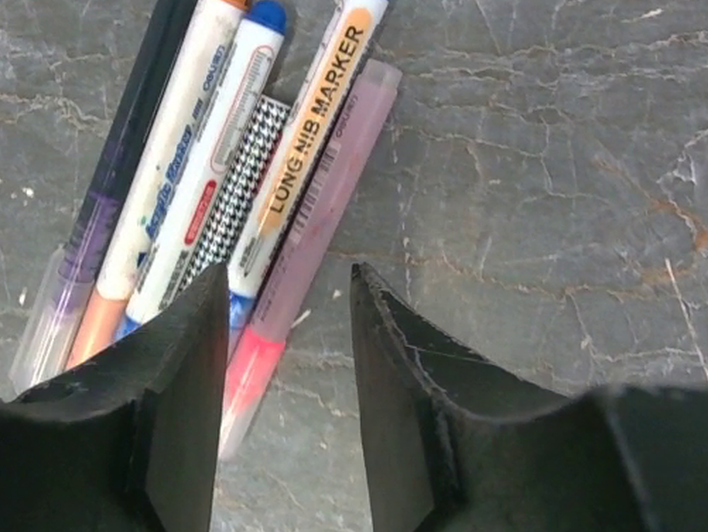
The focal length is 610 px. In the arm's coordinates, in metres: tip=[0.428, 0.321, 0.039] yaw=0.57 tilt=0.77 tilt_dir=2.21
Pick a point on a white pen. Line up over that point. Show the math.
White pen: pixel (256, 45)
Going straight down, the gripper lands at: (295, 259)
Gap right in the image ≈ -0.009 m
Gap up in the image ≈ 0.056 m
Image right, in the arm's axes = (cos(yaw), sin(yaw)) = (cos(0.57), sin(0.57)) = (0.842, 0.540)
Image up, in the arm's axes = (-sin(yaw), cos(yaw)) = (-0.540, 0.842)
Move = gap right × image right + gap up × image up = -0.009 × (0.842, 0.540) + 0.056 × (-0.540, 0.842) = (-0.038, 0.042) m
New position = tip + move = (0.428, 0.321) + (-0.038, 0.042) = (0.390, 0.363) m
Length of the move = √((-0.038)² + 0.042²) = 0.057 m
Lined up before the move (within 0.02 m)? 0.057 ≥ 0.02, so no
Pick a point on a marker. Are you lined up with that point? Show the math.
Marker: pixel (372, 98)
Going straight down, the gripper lands at: (295, 259)
Gap right in the image ≈ 0.021 m
Gap up in the image ≈ 0.044 m
Image right, in the arm's axes = (cos(yaw), sin(yaw)) = (cos(0.57), sin(0.57)) = (0.842, 0.540)
Image up, in the arm's axes = (-sin(yaw), cos(yaw)) = (-0.540, 0.842)
Move = gap right × image right + gap up × image up = 0.021 × (0.842, 0.540) + 0.044 × (-0.540, 0.842) = (-0.006, 0.048) m
New position = tip + move = (0.428, 0.321) + (-0.006, 0.048) = (0.422, 0.369) m
Length of the move = √((-0.006)² + 0.048²) = 0.048 m
Lined up (within 0.02 m)? 0.048 ≥ 0.02, so no
